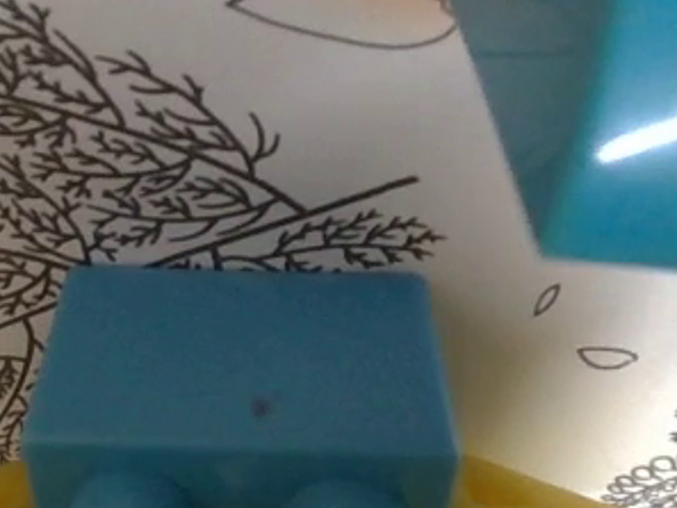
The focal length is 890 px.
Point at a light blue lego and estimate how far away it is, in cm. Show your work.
Position in the image: (240, 433)
Endpoints: (33, 492), (450, 492)
Apparent span = 450 - 33 = 417 px
Real span ≈ 3.2 cm
Distance = focal length × real span / apparent span = 890 × 3.2 / 417 = 6.8 cm
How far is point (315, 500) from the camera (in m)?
0.065
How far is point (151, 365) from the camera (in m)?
0.071
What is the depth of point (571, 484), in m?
0.092
